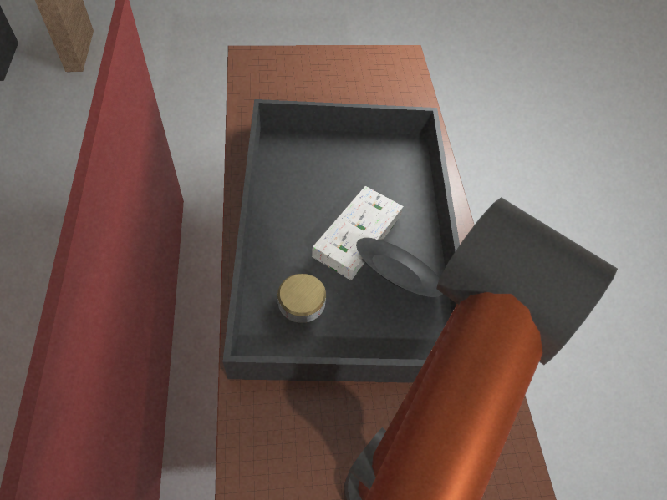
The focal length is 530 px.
which farther the spot at pixel [638, 69] vs the can at pixel [302, 298]:
The spot at pixel [638, 69].
which farther the spot at pixel [557, 166] vs the spot at pixel [435, 179]:
The spot at pixel [557, 166].
which farther the spot at pixel [459, 154] vs the box at pixel [355, 226]:
The spot at pixel [459, 154].
which farther the spot at pixel [462, 25] vs the plate at pixel [399, 266]:
The spot at pixel [462, 25].
which farther the spot at pixel [586, 324] vs the spot at pixel [214, 138]:
The spot at pixel [214, 138].
